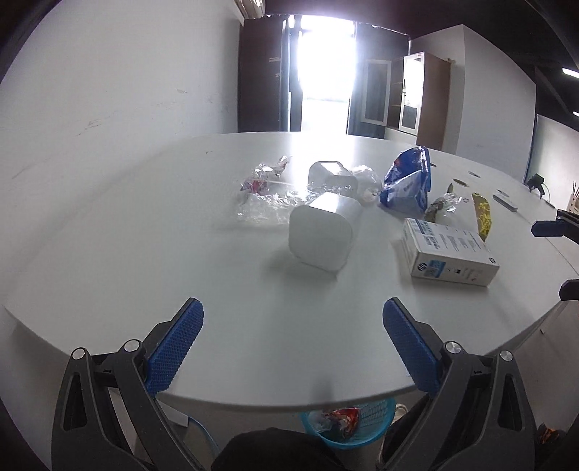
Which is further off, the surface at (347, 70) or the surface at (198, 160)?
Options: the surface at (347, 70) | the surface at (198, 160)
the surface at (347, 70)
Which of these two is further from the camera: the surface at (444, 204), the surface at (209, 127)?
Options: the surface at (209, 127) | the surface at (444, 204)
the surface at (209, 127)
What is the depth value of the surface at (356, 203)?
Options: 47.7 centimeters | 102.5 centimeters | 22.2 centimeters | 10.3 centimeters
22.2 centimeters
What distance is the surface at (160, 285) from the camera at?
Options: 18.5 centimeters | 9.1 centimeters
18.5 centimeters
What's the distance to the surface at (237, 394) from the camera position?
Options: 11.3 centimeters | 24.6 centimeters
11.3 centimeters
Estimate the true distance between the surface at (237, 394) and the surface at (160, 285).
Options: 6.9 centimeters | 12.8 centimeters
12.8 centimeters
